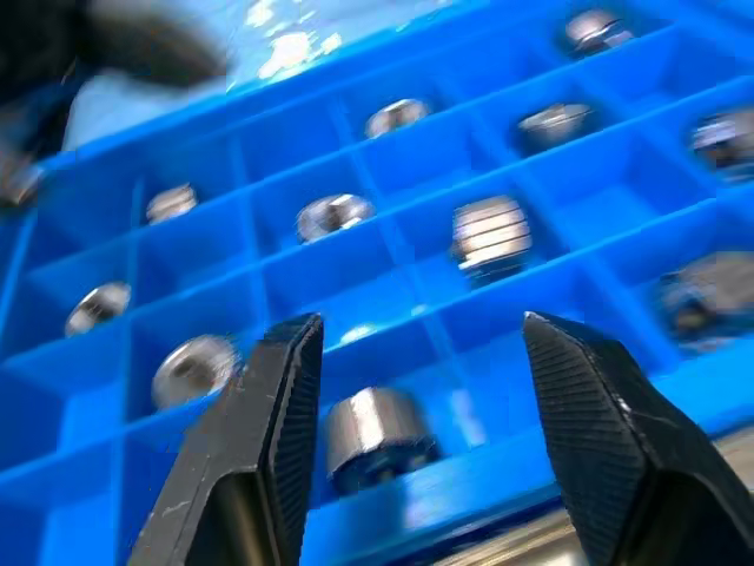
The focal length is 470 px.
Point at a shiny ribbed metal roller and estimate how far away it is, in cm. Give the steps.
Position in the image: (381, 441)
Endpoints: (328, 455), (420, 417)
Size in pixels = sqrt((420 - 328)**2 + (455 - 417)**2) = 100 px
Real size ~ 2.9 cm
Depth = focal length * real size / size in pixels = 470 * 2.9 / 100 = 13.6 cm
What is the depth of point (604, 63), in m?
0.197
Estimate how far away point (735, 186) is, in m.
0.148
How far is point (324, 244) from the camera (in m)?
0.176
